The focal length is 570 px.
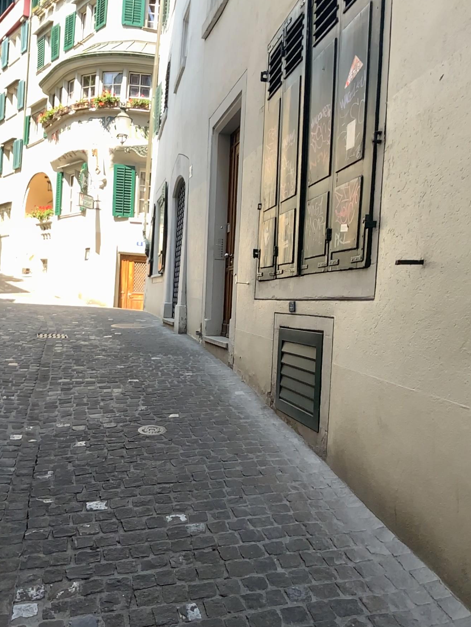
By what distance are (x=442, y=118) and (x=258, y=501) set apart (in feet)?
6.51

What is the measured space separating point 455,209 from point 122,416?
2.79 meters

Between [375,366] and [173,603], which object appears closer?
[173,603]

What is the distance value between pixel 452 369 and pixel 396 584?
0.88 meters

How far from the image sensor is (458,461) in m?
2.16

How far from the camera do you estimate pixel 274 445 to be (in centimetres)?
365

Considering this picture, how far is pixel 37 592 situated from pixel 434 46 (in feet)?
8.80

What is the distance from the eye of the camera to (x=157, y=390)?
189 inches

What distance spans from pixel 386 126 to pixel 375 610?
219cm

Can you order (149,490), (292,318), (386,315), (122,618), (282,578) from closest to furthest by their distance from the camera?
1. (122,618)
2. (282,578)
3. (386,315)
4. (149,490)
5. (292,318)

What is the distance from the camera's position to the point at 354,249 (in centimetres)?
313

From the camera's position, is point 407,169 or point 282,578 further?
point 407,169

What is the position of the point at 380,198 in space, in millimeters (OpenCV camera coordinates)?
(729, -577, 2845)

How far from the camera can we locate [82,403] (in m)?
4.38

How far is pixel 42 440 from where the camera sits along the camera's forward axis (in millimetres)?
3591

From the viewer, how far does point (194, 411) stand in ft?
14.1

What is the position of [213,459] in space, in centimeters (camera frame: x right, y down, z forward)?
(-13, 87, 342)

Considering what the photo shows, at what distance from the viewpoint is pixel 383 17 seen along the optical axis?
116 inches

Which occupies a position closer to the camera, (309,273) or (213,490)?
(213,490)

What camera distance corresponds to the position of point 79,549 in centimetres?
241

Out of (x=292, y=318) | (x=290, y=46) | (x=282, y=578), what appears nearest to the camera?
(x=282, y=578)

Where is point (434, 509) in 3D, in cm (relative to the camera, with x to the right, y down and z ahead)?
(81, 80, 230)

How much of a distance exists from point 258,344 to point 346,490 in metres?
2.02
